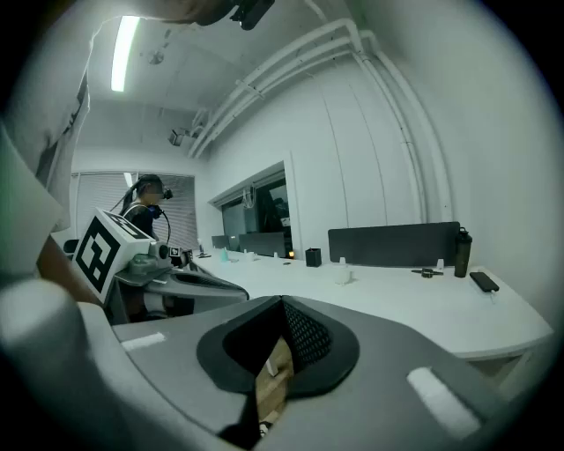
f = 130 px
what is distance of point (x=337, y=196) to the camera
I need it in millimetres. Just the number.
1056
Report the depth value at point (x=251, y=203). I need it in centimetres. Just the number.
204
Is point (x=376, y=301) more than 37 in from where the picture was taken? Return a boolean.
false
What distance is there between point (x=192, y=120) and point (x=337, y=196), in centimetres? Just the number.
337
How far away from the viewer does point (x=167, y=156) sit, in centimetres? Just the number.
197
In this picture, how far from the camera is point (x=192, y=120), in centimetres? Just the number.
214
